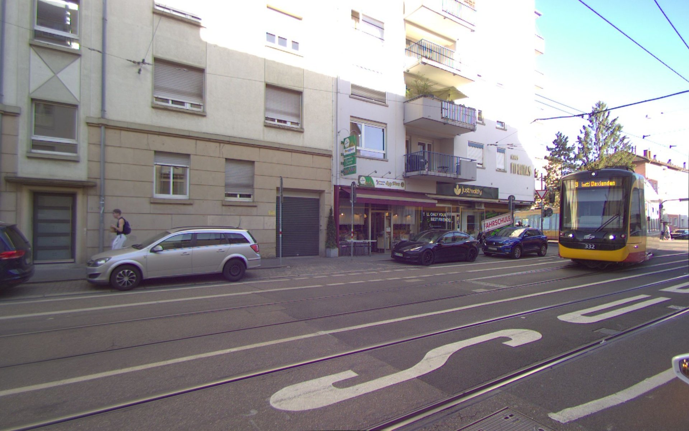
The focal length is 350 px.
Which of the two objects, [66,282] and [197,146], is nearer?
[66,282]

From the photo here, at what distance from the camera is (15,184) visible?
10.6 metres

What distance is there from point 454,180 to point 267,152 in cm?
1193

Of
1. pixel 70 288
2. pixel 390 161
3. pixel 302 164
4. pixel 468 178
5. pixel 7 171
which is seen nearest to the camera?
pixel 70 288

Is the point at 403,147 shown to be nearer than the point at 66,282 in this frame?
No

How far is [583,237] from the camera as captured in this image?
40.1 feet

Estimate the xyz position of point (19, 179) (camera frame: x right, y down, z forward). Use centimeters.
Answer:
(-987, -110, 1063)

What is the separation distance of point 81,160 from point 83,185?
2.62ft

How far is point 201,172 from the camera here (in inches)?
530

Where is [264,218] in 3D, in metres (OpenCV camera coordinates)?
(-3.47, 0.02, 14.86)

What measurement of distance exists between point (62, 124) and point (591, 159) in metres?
63.8

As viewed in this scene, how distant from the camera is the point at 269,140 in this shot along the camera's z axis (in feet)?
48.7

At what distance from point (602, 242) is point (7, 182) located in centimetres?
1878

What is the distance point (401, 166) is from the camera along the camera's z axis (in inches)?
751

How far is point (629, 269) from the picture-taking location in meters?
11.4

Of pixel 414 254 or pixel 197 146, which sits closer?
pixel 197 146

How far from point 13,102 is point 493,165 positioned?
23.7 m

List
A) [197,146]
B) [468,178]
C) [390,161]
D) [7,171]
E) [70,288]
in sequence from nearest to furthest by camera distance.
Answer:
1. [70,288]
2. [7,171]
3. [197,146]
4. [390,161]
5. [468,178]

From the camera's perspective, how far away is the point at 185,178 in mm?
13356

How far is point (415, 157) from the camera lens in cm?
1816

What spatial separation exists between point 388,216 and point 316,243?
467 centimetres

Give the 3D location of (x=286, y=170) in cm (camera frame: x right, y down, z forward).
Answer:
(-264, -200, 1540)

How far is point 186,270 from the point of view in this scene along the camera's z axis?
31.4ft
